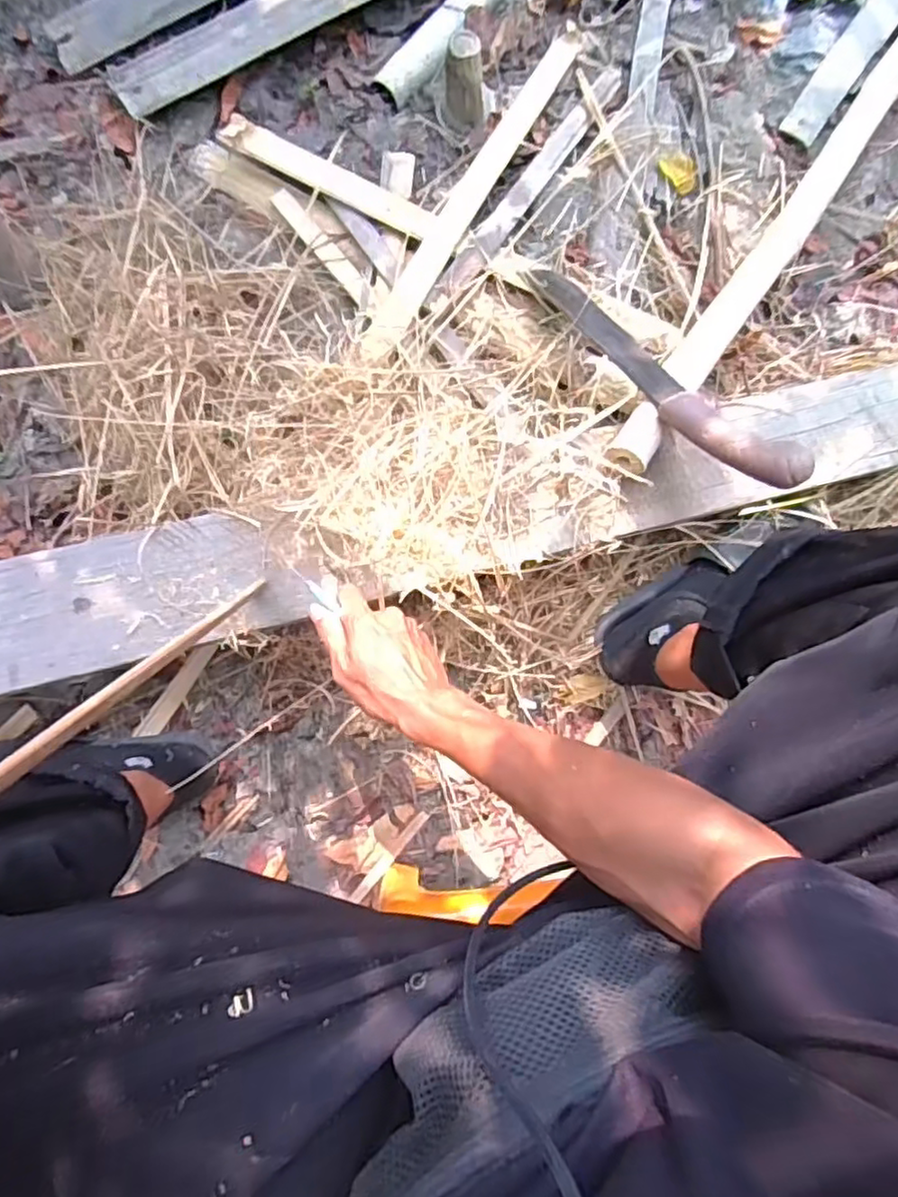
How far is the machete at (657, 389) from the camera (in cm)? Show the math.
Opposite edges: (527, 277), (810, 478)
Actual size ≈ 32.3 cm
Size in pixels = √((810 − 527)² + (478 − 277)²) = 347 px
Focal length ≈ 670 px
Distance from the camera = focal length × actual size ÷ size in pixels = 670 × 32.3 ÷ 347 = 62.4 cm
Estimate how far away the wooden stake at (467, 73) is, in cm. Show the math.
Opposite edges: (462, 30), (467, 129)
Actual size ≈ 11.5 cm
Size in pixels = √((467 − 462)² + (129 − 30)²) = 99 px
Distance from the camera = focal length × actual size ÷ size in pixels = 670 × 11.5 ÷ 99 = 77.8 cm
